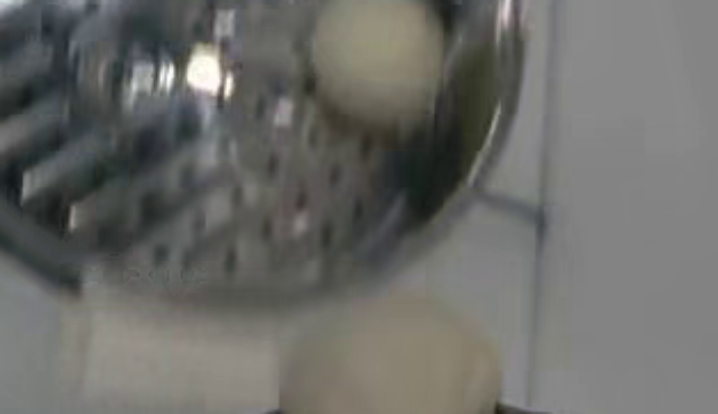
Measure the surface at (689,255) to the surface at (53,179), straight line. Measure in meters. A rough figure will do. 0.50 m
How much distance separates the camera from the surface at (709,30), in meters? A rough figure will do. 0.66 m
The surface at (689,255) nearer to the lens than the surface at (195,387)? No
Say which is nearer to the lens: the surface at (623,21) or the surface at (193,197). The surface at (193,197)
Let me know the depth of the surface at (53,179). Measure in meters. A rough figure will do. 0.34 m
